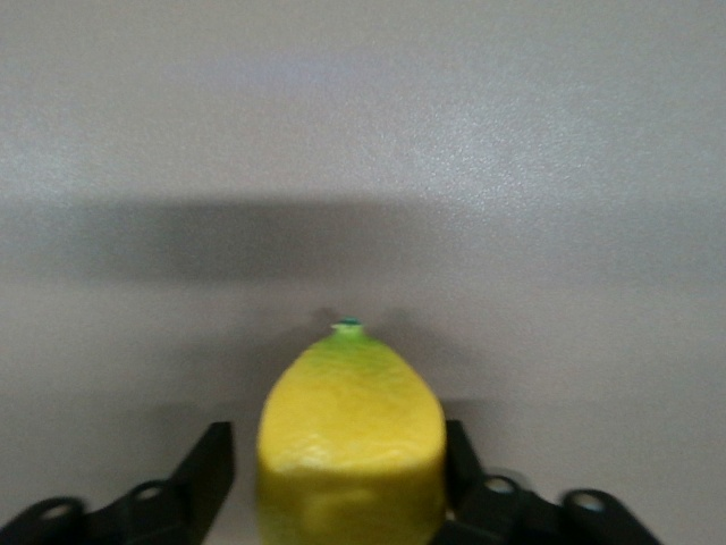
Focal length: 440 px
From the viewpoint of this photo, the lemon near (348, 433) is eleven centimetres away.
From the viewpoint of this photo, the surface at (271, 519) is eleven centimetres away.
The straight-line distance between the surface at (705, 495) and the lemon near (348, 433) is fifteen centimetres.
Measured point to point, the surface at (271, 519) and the surface at (231, 337) are seven centimetres apart.
The segment joining the surface at (293, 395) and the surface at (184, 446) has a length of eight centimetres.
Along the camera's viewing axis, the surface at (558, 212) is fifteen centimetres out.
Comparing the surface at (184, 446) and the surface at (293, 395), the more distant object is the surface at (184, 446).
